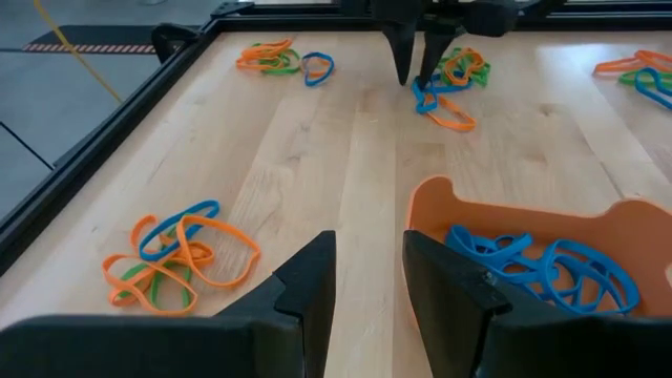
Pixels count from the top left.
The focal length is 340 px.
the orange basket located at (628, 231) offset from fingertips along pointing direction	9.6 centimeters
the orange basket located at (628, 231) L/R of the jaws	right
